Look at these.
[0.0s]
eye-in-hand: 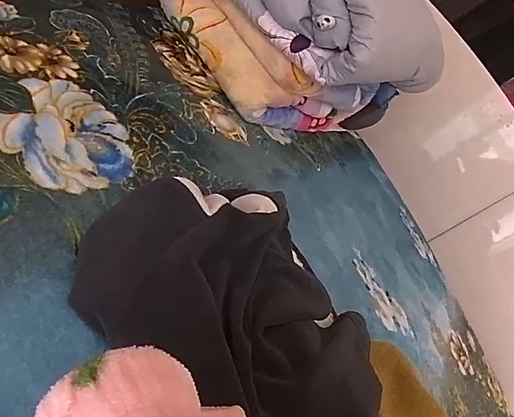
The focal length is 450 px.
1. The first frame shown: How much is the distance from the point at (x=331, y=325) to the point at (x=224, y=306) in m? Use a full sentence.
The real-world distance between the point at (x=331, y=325) and the point at (x=224, y=306) is approximately 0.187 metres.
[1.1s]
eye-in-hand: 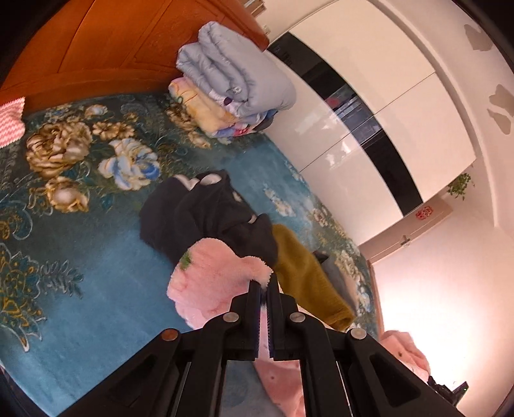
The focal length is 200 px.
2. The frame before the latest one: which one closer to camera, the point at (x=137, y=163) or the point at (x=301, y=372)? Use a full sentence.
Between the point at (x=137, y=163) and the point at (x=301, y=372), the one closer to the camera is the point at (x=301, y=372).
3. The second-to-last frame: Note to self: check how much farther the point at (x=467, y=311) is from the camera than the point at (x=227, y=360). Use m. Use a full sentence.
Depth-wise, the point at (x=467, y=311) exceeds the point at (x=227, y=360) by 1.249 metres.
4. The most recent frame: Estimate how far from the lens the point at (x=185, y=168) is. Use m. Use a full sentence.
In camera coordinates, the point at (x=185, y=168) has a depth of 0.613 metres.
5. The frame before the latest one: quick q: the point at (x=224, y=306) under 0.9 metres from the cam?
yes
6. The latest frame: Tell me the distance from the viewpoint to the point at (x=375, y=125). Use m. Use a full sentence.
Measured from the camera, the point at (x=375, y=125) is 1.324 metres away.
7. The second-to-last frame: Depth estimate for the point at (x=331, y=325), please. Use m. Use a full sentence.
The point at (x=331, y=325) sits 0.578 metres from the camera.
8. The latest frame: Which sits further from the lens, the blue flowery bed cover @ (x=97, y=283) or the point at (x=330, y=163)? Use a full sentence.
Depth comparison of the point at (x=330, y=163) and the blue flowery bed cover @ (x=97, y=283): the farther is the point at (x=330, y=163).
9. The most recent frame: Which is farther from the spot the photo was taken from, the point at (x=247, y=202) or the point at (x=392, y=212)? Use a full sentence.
Depth comparison of the point at (x=247, y=202) and the point at (x=392, y=212): the farther is the point at (x=392, y=212).
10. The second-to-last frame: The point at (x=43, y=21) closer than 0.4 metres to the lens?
no
